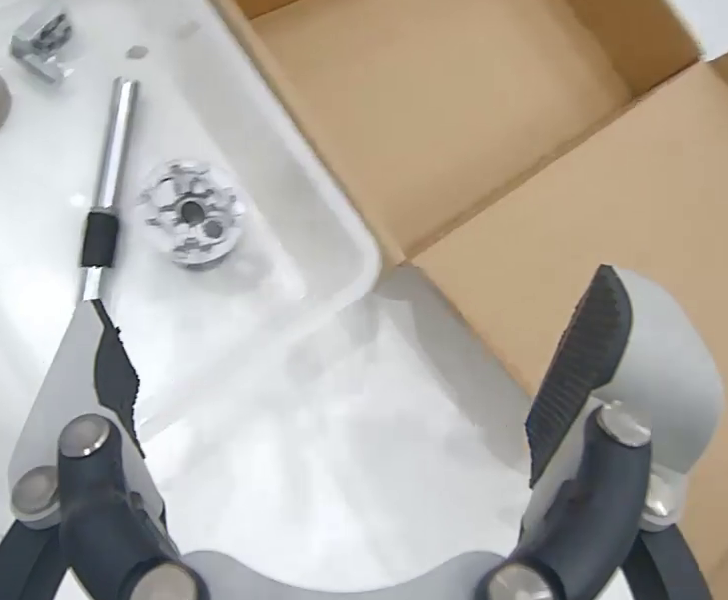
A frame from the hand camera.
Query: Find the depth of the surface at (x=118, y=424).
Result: 87 millimetres or so.
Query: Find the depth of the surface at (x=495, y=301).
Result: 285 millimetres or so.
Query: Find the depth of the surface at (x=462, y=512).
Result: 326 millimetres or so.
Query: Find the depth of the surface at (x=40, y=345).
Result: 271 millimetres or so.
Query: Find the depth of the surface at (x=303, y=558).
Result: 298 millimetres or so.
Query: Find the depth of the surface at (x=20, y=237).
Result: 273 millimetres or so.
